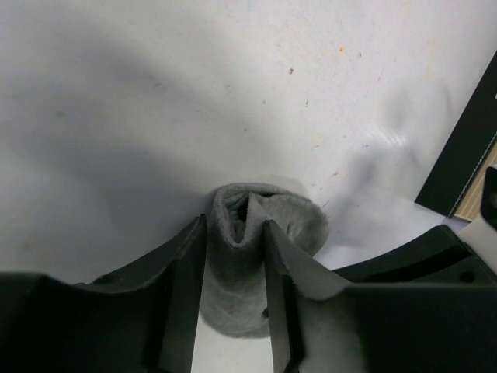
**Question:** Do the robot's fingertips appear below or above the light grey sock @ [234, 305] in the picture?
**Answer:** above

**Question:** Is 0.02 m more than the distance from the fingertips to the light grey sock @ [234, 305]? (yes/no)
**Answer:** no

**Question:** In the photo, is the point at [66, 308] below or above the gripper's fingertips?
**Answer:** below

